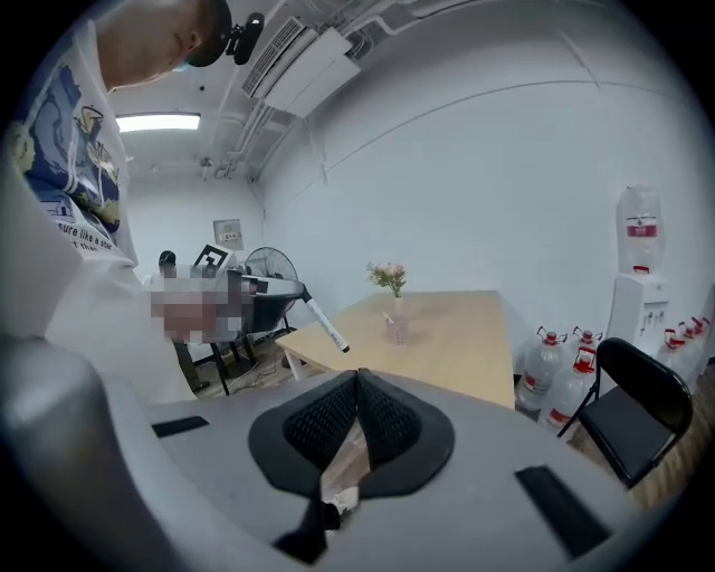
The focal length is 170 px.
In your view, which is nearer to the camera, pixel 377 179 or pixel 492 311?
pixel 492 311

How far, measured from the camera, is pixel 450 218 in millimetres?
1062

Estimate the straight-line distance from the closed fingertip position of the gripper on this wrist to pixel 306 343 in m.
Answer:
0.738

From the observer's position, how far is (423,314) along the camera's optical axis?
2.822 ft

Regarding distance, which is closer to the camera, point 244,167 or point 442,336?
point 442,336

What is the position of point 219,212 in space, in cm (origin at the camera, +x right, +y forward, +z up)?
(-224.4, 216.9, 117.6)

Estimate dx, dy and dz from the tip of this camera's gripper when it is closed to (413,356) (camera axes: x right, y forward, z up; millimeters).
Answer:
(193, 416, -185)

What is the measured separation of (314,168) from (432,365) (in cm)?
217.6

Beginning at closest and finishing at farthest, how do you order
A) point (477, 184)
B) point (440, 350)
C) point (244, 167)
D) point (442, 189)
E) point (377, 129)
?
point (440, 350) → point (477, 184) → point (442, 189) → point (377, 129) → point (244, 167)

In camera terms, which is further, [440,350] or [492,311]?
[492,311]

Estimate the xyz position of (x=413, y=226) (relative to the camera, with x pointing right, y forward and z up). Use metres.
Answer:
(0.433, 1.236, 0.458)

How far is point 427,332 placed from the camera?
66.6 centimetres

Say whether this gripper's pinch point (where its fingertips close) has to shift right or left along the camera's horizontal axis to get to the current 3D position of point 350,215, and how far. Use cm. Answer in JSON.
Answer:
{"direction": "left", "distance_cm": 6.8}

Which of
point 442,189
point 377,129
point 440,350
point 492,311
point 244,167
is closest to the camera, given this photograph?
point 440,350

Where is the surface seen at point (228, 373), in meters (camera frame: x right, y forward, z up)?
(-1.661, 1.713, -1.137)

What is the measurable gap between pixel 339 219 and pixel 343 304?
0.927 m

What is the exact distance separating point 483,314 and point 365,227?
117.1cm

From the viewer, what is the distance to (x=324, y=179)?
1.665 meters

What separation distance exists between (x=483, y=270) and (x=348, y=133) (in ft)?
5.751

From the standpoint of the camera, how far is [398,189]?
1235mm

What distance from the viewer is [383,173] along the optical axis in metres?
1.269

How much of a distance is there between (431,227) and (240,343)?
2886 mm

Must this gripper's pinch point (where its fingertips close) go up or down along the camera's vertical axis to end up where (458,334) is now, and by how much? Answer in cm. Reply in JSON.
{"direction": "down", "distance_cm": 13.9}

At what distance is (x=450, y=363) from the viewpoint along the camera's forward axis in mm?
445

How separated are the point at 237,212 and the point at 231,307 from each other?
122.94 inches

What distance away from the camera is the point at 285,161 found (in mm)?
2026

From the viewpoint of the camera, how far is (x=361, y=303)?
130.5cm
